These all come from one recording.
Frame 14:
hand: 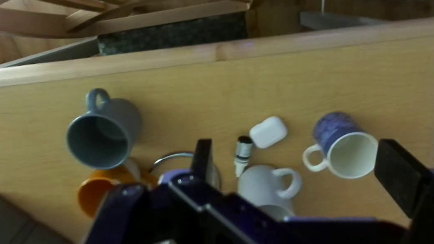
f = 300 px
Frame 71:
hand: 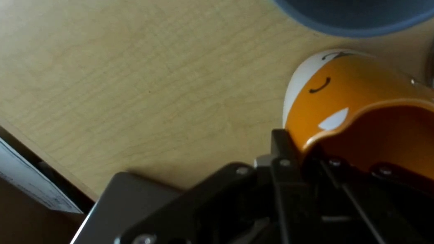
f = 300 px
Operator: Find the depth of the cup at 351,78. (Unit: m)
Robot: It's 0.140 metres away.
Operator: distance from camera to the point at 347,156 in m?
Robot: 0.188 metres.
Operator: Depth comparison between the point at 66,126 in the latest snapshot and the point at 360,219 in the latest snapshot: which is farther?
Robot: The point at 66,126 in the latest snapshot is further.
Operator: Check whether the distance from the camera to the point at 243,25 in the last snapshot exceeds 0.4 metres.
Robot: no
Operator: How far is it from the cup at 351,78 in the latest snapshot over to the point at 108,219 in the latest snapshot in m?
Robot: Just about 0.221 metres.
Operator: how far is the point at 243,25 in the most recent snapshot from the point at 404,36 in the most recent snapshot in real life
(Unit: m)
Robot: That's roughly 0.109 metres.
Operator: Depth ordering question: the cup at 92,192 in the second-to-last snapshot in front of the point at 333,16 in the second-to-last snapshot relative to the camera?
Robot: yes
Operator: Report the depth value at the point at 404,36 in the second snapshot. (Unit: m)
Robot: Estimated at 0.197 metres.
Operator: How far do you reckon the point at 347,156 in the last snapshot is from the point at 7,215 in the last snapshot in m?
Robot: Around 0.971 metres, point to point.
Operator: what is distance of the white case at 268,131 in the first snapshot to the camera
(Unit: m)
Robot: Around 0.513 metres.
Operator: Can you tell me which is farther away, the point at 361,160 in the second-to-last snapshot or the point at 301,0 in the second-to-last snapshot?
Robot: It's the point at 301,0 in the second-to-last snapshot.
